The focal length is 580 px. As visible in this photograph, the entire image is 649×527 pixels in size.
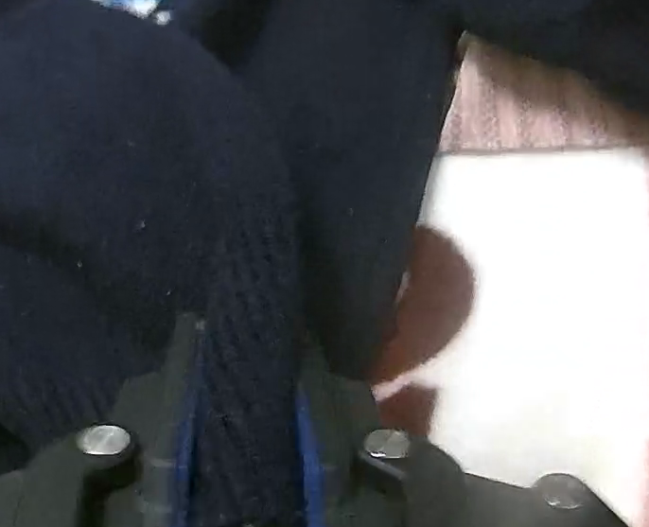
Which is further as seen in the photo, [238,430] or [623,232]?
[623,232]

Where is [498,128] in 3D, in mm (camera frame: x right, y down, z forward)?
(55, -40, 172)

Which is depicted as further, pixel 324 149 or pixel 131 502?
pixel 324 149

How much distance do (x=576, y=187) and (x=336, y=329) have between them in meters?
0.079

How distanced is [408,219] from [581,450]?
77mm

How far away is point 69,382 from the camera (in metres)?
0.133

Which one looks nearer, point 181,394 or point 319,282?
point 181,394

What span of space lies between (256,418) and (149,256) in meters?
0.063

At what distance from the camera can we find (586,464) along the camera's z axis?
0.116 meters

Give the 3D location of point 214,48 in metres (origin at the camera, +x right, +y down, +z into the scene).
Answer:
(-0.041, -0.082, 0.209)

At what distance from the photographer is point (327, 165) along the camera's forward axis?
17.3 cm

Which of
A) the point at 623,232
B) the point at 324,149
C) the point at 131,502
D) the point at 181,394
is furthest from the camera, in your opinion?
the point at 324,149

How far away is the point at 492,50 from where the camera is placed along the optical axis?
0.595 feet

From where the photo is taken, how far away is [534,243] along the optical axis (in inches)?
5.89

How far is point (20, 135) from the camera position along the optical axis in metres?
0.179

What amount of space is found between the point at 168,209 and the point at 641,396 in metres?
0.130

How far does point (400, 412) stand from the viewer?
0.442 ft

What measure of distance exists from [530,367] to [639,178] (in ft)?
0.219

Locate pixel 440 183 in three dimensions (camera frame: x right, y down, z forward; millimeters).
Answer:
(34, -23, 168)

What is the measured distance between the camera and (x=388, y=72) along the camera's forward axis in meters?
0.192

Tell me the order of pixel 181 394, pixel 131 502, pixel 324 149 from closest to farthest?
pixel 131 502, pixel 181 394, pixel 324 149

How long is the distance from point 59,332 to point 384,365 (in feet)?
0.275

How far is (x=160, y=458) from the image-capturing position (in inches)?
2.97
